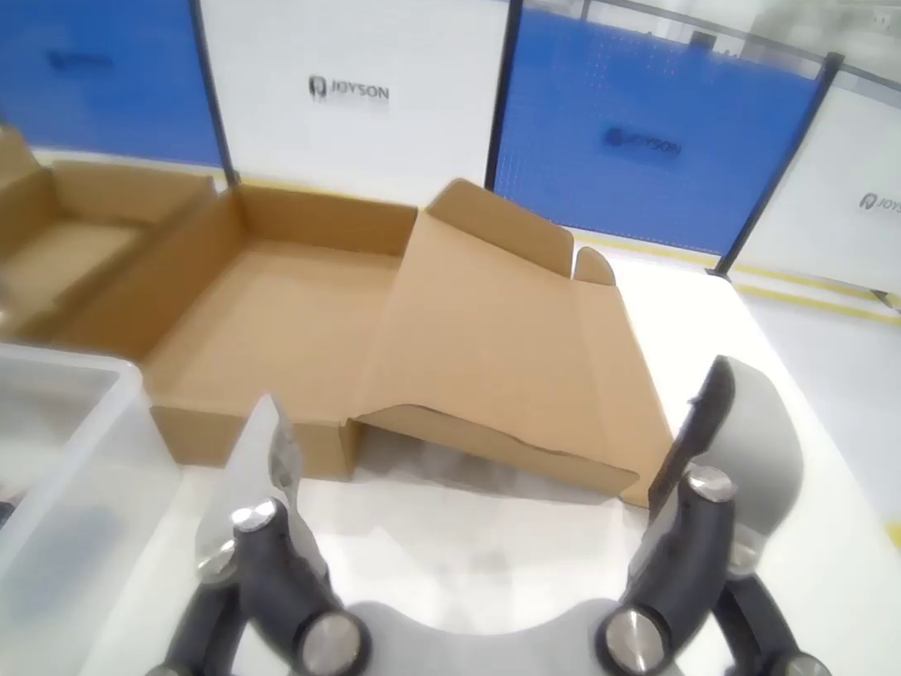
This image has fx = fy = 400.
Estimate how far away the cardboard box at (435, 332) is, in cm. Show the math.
Actual size ≈ 49.3 cm
Endpoints: (88, 303), (639, 350)
Size in the image = √((639 - 88)² + (350 - 303)²) = 553 px
Distance = focal length · actual size / size in the image = 400 · 49.3 / 553 = 35.7 cm
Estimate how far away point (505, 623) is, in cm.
24.0
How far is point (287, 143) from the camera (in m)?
2.150
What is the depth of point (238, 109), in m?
2.040
